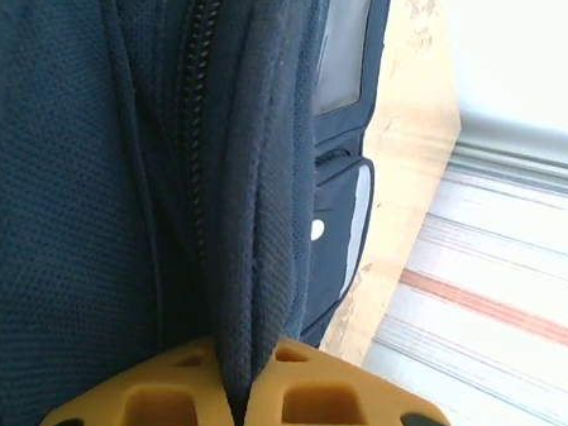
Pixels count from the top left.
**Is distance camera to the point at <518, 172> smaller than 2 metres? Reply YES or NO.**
YES

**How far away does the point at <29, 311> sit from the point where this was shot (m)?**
roughly 0.066 metres

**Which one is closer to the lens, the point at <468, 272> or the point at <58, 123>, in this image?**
the point at <58, 123>

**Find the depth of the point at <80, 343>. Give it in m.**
roughly 0.072 metres

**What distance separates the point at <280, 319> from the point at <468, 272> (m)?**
roughly 0.838 metres

